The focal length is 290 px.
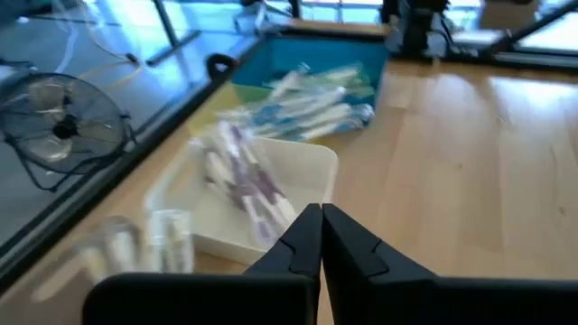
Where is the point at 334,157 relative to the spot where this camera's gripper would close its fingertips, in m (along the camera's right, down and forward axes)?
(0.040, -0.028, 0.233)

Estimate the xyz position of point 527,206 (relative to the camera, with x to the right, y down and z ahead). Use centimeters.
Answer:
(29.9, 5.2, 36.6)

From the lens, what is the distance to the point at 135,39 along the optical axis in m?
3.270

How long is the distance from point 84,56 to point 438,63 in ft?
12.035

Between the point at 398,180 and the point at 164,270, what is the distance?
31.7 centimetres

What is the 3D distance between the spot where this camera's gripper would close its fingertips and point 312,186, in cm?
27.9

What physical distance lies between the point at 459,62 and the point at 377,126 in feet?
0.951

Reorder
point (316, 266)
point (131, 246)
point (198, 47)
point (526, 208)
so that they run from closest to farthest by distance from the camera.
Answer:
point (316, 266)
point (131, 246)
point (526, 208)
point (198, 47)

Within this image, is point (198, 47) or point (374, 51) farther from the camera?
point (198, 47)

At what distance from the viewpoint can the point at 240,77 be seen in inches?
21.40

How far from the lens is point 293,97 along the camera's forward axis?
1.479 feet

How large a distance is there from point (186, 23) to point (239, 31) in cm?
82.2

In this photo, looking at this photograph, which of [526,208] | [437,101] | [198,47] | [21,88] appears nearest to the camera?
[526,208]

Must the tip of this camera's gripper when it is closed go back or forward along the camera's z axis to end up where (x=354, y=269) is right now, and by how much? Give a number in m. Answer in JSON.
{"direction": "back", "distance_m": 0.045}

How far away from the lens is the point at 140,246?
0.951 ft

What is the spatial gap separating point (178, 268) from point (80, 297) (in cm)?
14.8

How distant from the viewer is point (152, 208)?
12.81 inches

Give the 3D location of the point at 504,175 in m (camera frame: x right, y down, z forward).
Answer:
(0.296, 0.014, 0.403)

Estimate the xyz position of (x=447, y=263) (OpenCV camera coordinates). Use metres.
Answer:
(0.175, 0.110, 0.325)

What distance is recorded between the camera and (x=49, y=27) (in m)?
3.857

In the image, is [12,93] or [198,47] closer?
[12,93]

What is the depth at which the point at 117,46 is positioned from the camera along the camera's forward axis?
10.412 feet

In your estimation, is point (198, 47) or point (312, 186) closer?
point (312, 186)

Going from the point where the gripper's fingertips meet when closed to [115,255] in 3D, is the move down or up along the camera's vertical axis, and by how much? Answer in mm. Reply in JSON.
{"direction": "down", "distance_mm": 71}

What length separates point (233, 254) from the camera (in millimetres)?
326

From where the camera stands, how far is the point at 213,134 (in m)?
0.383

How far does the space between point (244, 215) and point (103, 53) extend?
3568 millimetres
